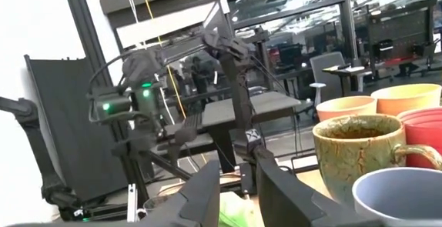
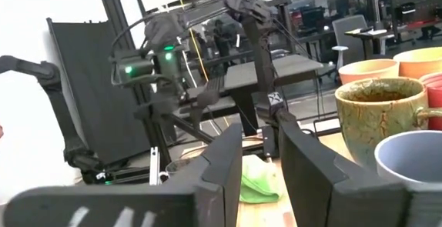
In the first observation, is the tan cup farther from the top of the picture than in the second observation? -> yes
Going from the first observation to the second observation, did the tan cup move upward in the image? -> yes
